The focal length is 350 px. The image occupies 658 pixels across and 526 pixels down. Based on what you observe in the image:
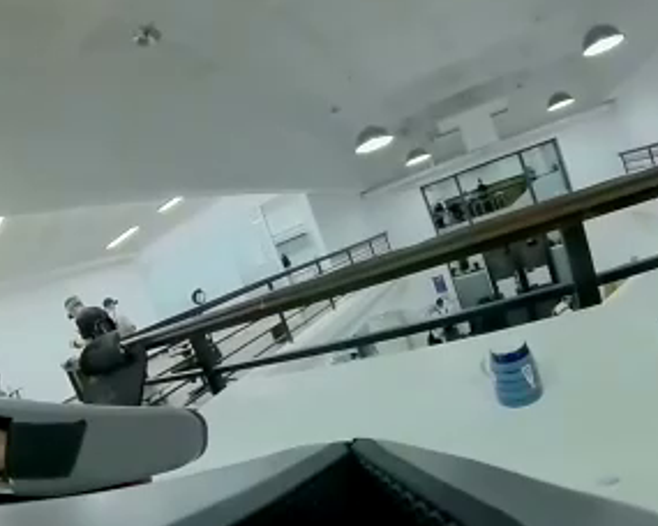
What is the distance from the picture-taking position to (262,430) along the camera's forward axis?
0.750 metres

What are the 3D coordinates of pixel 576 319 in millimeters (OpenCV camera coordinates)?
(541, 123, 653)

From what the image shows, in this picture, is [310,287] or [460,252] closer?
[460,252]

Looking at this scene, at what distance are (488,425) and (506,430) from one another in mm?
34

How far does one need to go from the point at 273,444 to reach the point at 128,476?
0.625 meters

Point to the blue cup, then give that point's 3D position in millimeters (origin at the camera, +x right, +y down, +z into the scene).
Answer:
[511,372], at (274, 166, 470)

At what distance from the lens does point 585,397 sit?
0.415 m

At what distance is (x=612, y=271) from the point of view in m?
0.743

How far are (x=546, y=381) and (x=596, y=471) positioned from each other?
227 millimetres

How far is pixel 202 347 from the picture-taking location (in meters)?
1.447

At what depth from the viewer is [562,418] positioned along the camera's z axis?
0.401 m

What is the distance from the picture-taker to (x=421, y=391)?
2.163 ft

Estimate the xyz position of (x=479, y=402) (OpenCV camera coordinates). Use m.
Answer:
(0.252, 0.238, 0.534)

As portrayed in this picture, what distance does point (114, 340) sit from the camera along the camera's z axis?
1.518m

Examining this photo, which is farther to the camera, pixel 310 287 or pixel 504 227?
pixel 310 287

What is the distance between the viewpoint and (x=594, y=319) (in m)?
0.612

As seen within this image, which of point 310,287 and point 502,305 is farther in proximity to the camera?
point 310,287

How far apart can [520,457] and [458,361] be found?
352 mm
